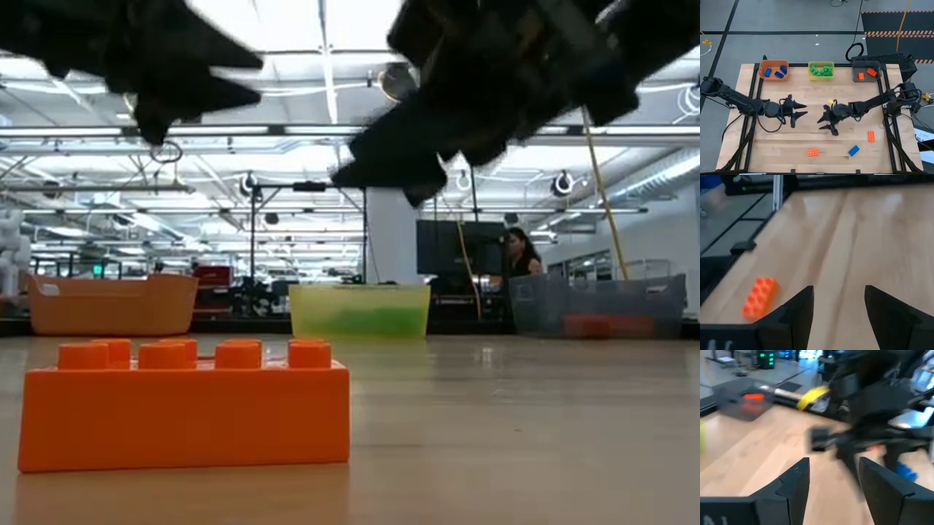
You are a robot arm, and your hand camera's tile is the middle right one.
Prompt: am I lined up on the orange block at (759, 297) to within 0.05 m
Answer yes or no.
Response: No.

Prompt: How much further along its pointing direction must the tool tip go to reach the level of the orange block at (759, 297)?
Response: 0.101 m.

